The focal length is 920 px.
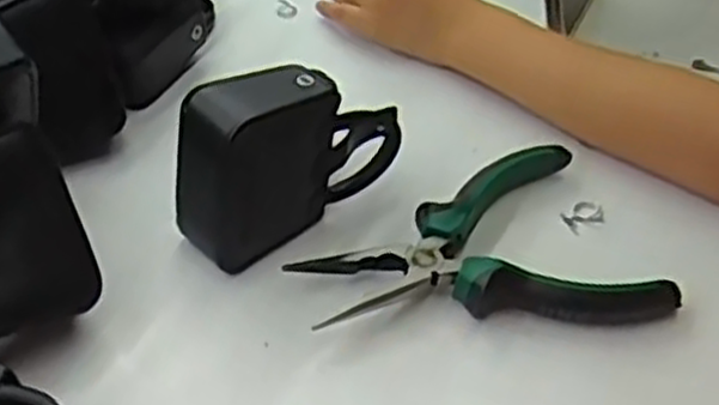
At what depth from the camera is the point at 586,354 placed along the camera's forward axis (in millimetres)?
389

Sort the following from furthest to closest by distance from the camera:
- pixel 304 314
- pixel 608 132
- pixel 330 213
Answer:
1. pixel 608 132
2. pixel 330 213
3. pixel 304 314

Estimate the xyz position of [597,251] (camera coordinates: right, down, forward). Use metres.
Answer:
(0.107, 0.022, 0.430)

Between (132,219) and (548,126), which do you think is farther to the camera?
(548,126)

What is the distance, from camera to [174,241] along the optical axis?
0.402m

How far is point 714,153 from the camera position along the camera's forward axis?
44.7 cm

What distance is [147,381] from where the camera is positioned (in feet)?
1.166

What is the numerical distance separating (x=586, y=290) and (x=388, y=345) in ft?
0.279

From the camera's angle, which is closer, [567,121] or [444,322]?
[444,322]

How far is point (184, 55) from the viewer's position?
1.591 feet

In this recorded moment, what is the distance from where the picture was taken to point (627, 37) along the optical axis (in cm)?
60.3

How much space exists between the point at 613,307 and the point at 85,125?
0.828 ft

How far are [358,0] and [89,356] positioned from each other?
257 millimetres

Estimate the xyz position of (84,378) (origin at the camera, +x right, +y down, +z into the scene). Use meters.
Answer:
(-0.106, 0.068, 0.352)

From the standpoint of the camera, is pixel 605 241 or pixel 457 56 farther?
pixel 457 56

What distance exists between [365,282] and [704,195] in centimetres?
17.6

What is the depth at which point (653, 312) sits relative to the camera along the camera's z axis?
395mm

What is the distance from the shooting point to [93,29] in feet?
1.395

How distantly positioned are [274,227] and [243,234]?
0.015 metres

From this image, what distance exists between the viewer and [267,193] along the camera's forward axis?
15.00 inches

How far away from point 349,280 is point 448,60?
16.2 cm

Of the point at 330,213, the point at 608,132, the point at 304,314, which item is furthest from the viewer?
the point at 608,132

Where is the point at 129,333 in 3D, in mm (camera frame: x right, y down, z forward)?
(-93, 53, 370)
